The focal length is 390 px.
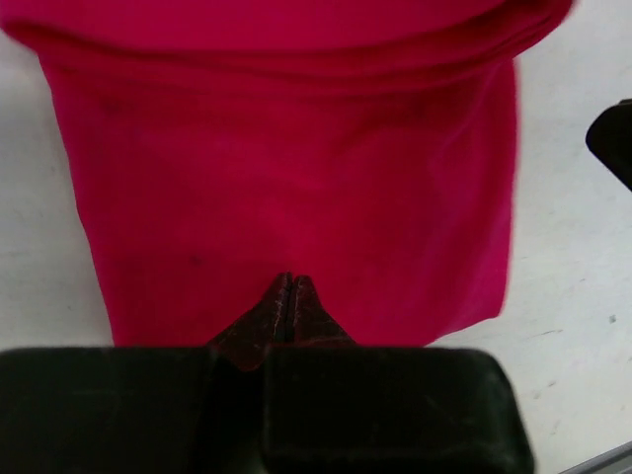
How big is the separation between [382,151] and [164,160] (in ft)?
0.308

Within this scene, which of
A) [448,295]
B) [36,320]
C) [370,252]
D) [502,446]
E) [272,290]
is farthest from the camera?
[448,295]

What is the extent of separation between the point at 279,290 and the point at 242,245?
0.047 m

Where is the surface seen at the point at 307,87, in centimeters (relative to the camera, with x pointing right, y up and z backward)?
(0.0, 6.1, -15.4)

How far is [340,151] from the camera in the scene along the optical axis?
0.559 ft

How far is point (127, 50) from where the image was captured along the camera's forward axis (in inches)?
4.96

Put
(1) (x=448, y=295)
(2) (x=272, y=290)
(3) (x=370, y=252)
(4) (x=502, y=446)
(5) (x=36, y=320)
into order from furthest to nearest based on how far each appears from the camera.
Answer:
(1) (x=448, y=295)
(3) (x=370, y=252)
(5) (x=36, y=320)
(2) (x=272, y=290)
(4) (x=502, y=446)

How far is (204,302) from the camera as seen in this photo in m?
0.165

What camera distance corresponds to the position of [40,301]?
14.9 cm

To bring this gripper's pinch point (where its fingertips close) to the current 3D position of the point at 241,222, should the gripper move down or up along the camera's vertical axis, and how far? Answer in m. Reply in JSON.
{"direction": "up", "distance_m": 0.024}

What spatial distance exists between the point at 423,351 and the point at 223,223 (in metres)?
0.132

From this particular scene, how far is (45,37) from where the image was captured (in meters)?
0.119

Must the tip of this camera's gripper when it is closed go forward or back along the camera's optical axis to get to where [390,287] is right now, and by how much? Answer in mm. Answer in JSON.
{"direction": "forward", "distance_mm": 50}

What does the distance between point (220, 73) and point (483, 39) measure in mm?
116

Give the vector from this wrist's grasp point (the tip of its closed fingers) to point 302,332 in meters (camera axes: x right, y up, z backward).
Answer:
(0.004, -0.004, 0.061)

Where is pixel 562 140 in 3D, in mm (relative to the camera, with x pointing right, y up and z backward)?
(151, 60, -228)

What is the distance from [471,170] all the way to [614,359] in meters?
0.255

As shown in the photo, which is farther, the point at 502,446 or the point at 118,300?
the point at 118,300

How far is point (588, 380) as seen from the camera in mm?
318

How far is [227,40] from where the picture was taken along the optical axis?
134mm

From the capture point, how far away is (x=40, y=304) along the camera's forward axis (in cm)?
14.9

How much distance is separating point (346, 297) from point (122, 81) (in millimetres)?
130

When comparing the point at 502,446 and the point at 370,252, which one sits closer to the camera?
the point at 502,446

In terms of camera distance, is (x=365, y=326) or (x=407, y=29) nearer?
(x=407, y=29)

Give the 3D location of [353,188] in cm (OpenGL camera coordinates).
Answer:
(2.0, 2.4, -17.8)

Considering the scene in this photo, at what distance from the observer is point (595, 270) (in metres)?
0.278

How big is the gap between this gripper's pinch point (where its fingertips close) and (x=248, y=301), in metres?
0.032
